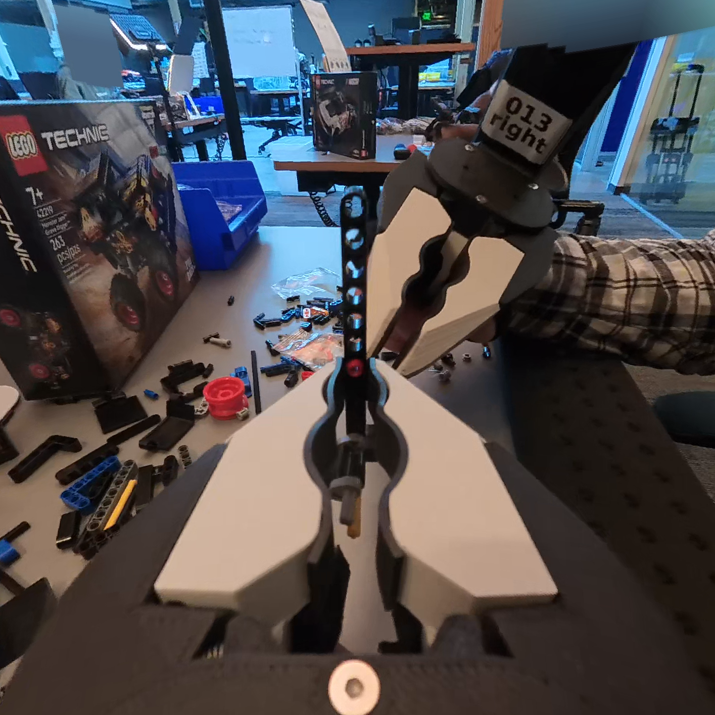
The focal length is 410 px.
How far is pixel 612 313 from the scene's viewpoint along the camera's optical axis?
1.056 feet

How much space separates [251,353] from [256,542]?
0.329m

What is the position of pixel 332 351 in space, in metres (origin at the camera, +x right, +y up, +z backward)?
(-0.025, 0.003, -0.381)

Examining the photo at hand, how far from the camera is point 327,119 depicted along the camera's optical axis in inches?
70.76

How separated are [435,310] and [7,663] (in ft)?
0.804

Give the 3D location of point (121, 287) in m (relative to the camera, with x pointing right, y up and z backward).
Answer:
(-0.204, 0.057, -0.358)

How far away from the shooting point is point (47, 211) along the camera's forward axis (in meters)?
0.281

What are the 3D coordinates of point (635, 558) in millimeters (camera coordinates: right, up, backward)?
(133, -97, -185)

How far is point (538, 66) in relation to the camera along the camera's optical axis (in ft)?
0.648

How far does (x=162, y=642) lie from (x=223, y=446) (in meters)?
0.044

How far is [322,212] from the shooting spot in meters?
2.221

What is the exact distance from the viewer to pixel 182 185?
0.661 metres

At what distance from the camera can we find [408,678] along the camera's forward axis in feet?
0.149

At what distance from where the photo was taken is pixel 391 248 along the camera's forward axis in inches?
7.27

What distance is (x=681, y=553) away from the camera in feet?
0.612

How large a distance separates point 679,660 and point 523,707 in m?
0.026
